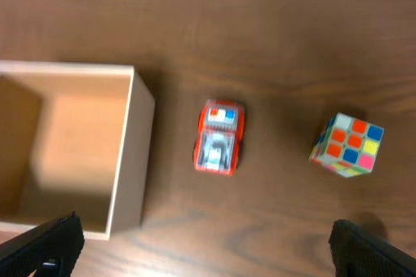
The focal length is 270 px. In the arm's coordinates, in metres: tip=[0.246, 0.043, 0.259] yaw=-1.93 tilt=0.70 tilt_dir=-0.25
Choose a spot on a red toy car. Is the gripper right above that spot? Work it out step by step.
Red toy car: pixel (219, 135)
Spot straight below the gripper: (221, 219)
Gap right in the picture ≈ -0.001 m
Gap up in the picture ≈ 0.096 m
Picture right, in the arm's axes = (cos(yaw), sin(yaw)) = (cos(-1.93), sin(-1.93)) = (-0.352, -0.936)
Picture up, in the arm's axes = (-sin(yaw), cos(yaw)) = (0.936, -0.352)
Move = gap right · picture right + gap up · picture up = -0.001 · (-0.352, -0.936) + 0.096 · (0.936, -0.352) = (0.090, -0.033) m
Goal = tip + move = (0.246, 0.043) + (0.090, -0.033) = (0.336, 0.010) m
Length of the move = √(0.090² + (-0.033)²) = 0.096 m
Lined up (within 0.02 m)? 0.096 ≥ 0.02, so no
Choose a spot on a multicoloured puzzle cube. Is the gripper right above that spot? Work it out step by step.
Multicoloured puzzle cube: pixel (346, 145)
Spot straight below the gripper: (221, 219)
Gap right in the picture ≈ 0.149 m
Gap up in the picture ≈ 0.086 m
Picture right, in the arm's axes = (cos(yaw), sin(yaw)) = (cos(-1.93), sin(-1.93)) = (-0.352, -0.936)
Picture up, in the arm's axes = (-sin(yaw), cos(yaw)) = (0.936, -0.352)
Move = gap right · picture right + gap up · picture up = 0.149 · (-0.352, -0.936) + 0.086 · (0.936, -0.352) = (0.028, -0.170) m
Goal = tip + move = (0.246, 0.043) + (0.028, -0.170) = (0.274, -0.127) m
Length of the move = √(0.028² + (-0.170)²) = 0.172 m
Lined up (within 0.02 m)? 0.172 ≥ 0.02, so no
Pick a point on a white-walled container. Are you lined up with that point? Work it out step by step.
White-walled container: pixel (132, 158)
Spot straight below the gripper: (221, 219)
Gap right in the picture ≈ -0.105 m
Gap up in the picture ≈ 0.071 m
Picture right, in the arm's axes = (cos(yaw), sin(yaw)) = (cos(-1.93), sin(-1.93)) = (-0.352, -0.936)
Picture up, in the arm's axes = (-sin(yaw), cos(yaw)) = (0.936, -0.352)
Move = gap right · picture right + gap up · picture up = -0.105 · (-0.352, -0.936) + 0.071 · (0.936, -0.352) = (0.103, 0.073) m
Goal = tip + move = (0.246, 0.043) + (0.103, 0.073) = (0.349, 0.116) m
Length of the move = √(0.103² + 0.073²) = 0.126 m
Lined up (within 0.02 m)? 0.126 ≥ 0.02, so no
